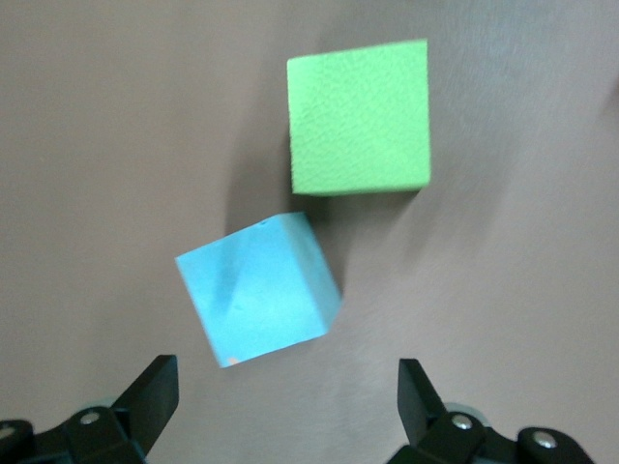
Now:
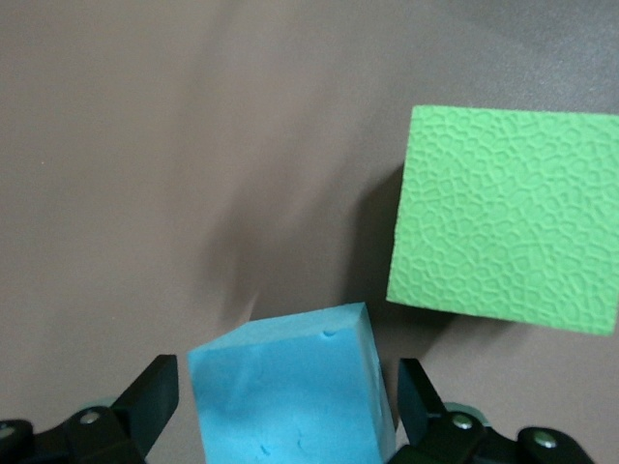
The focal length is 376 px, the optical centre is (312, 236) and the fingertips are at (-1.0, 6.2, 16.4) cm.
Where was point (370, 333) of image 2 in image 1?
[309, 233]
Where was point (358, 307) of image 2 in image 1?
[294, 213]
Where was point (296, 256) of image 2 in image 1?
[248, 189]
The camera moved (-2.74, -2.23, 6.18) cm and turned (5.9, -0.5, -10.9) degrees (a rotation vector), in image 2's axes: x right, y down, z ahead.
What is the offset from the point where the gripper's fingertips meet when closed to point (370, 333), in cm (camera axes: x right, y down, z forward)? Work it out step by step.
Match in image 1: (309, 233)
Lens distortion: small
Corrected for the turn = (309, 233) rotated by (-5.9, 0.5, 10.9) degrees = (309, 271)
Shift in y = 271 - 333 = -62 px
Pixels from centre = 271 - 236 = 35 px
Depth = (focal length * move down - pixels from centre * move ahead) / shift = (376 * (-2.23) - 35 * 6.18) / (-62) = (-838.48 - 216.3) / (-62) = -1054.78 / (-62) = 17.0 cm
Right of the camera = (x - centre x) * depth / focal length = (370 - 312) * 17.0 / 376 = 2.6 cm
Down from the camera = (y - centre y) * depth / focal length = (333 - 236) * 17.0 / 376 = 4.4 cm
From the fingertips = (right, down, depth) - fingertips = (2.6, 4.4, 17.0) - (-1.0, 6.2, 16.4) = (3.6, -1.8, 0.6) cm
Between the fingers? maybe
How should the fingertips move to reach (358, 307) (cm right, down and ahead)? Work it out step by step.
Match in image 1: (294, 213)
Lens distortion: small
Corrected for the turn = (294, 213) rotated by (-5.9, 0.5, 10.9) degrees = (298, 249)
Shift in x = 298 - 358 = -60 px
Pixels from centre = 298 - 312 = -14 px
Depth = (focal length * move right - pixels from centre * move ahead) / shift = (376 * (-2.74) - (-14) * 6.18) / (-60) = (-1030.24 - (-86.52)) / (-60) = -943.72 / (-60) = 15.7 cm
Right of the camera = (x - centre x) * depth / focal length = (358 - 312) * 15.7 / 376 = 1.9 cm
Down from the camera = (y - centre y) * depth / focal length = (307 - 236) * 15.7 / 376 = 3.0 cm
From the fingertips = (right, down, depth) - fingertips = (1.9, 3.0, 15.7) - (-1.0, 6.2, 16.4) = (2.9, -3.2, -0.7) cm
Between the fingers? no
